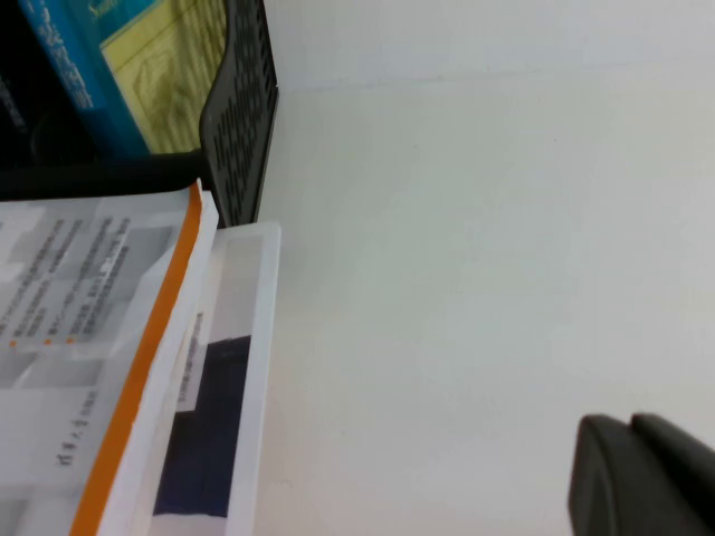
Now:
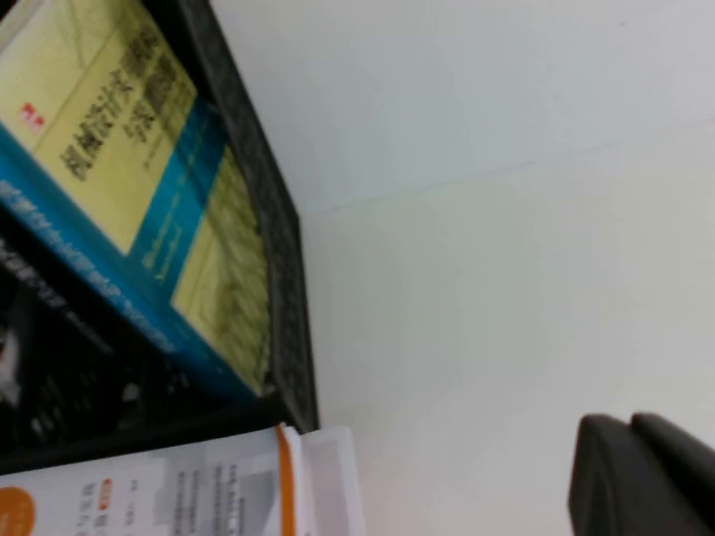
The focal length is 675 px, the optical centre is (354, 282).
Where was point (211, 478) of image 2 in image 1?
[96, 228]
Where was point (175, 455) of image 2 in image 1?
[61, 204]
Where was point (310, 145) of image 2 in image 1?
[304, 4]
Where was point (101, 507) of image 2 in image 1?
out of view
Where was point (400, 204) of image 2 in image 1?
[390, 96]
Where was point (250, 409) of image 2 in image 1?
[163, 159]
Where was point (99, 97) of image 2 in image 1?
out of view
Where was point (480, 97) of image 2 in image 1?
out of view
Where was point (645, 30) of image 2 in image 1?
out of view
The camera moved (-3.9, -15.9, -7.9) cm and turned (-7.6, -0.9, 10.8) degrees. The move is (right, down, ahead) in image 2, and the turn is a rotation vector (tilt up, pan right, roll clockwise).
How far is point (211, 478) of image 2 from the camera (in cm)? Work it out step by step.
Match in image 1: (96, 228)
Lens distortion: small
Corrected for the turn = (96, 228) rotated by (7.6, 0.9, -10.8) degrees = (90, 187)
Shift in y = 187 − 478 = -291 px
Pixels from centre = 187 − 282 = -95 px
Depth = (focal length × move down − pixels from centre × move ahead) / shift = (675 × (-15.9) − (-95) × (-7.9)) / (-291) = (-10732.5 − 750.5) / (-291) = -11483 / (-291) = 39.5 cm
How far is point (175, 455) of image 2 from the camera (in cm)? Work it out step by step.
Match in image 1: (61, 204)
Lens distortion: small
Corrected for the turn = (61, 204) rotated by (7.6, 0.9, -10.8) degrees = (50, 169)
Shift in y = 169 − 455 = -286 px
Pixels from centre = 169 − 282 = -113 px
Depth = (focal length × move down − pixels from centre × move ahead) / shift = (675 × (-15.9) − (-113) × (-7.9)) / (-286) = (-10732.5 − 892.7) / (-286) = -11625.2 / (-286) = 40.6 cm
